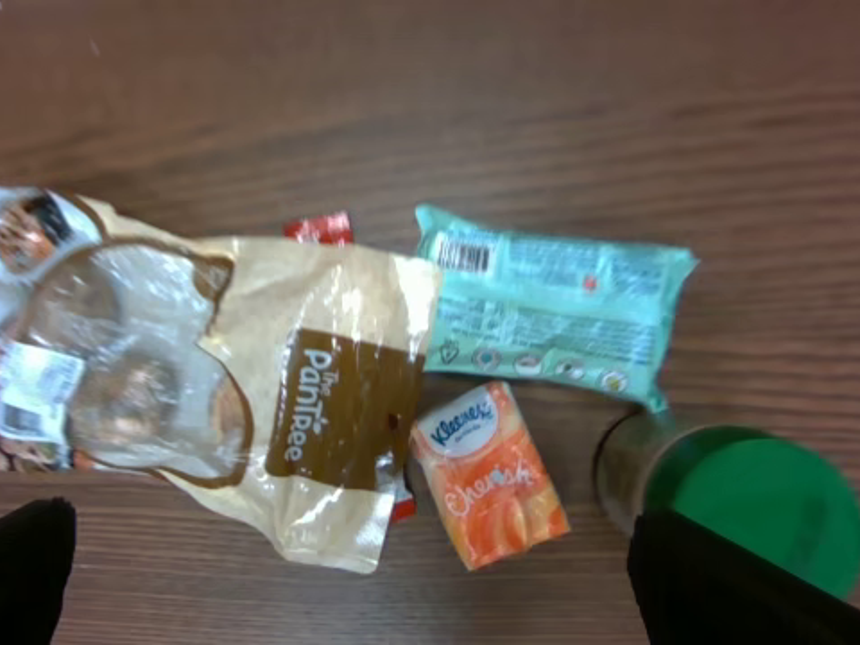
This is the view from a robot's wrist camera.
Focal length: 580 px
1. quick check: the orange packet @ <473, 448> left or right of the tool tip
right
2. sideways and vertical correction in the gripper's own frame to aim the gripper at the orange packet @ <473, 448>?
right by 53 millimeters and down by 92 millimeters
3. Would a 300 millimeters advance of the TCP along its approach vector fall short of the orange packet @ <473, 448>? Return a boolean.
false
